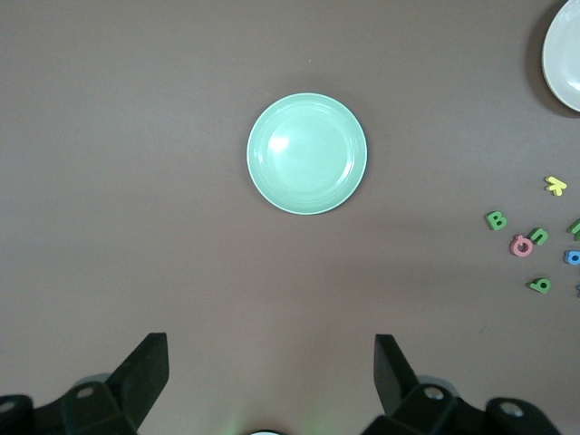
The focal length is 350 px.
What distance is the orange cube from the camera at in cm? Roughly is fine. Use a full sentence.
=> I can't answer that: there isn't an orange cube in the photo.
